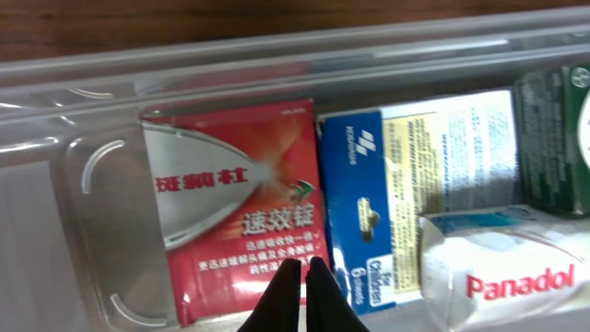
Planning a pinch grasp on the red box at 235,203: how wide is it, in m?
0.063 m
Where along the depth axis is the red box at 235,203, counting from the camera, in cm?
11.7 cm
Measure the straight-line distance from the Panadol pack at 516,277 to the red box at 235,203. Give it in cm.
12.2 cm
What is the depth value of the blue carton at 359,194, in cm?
13.1 cm
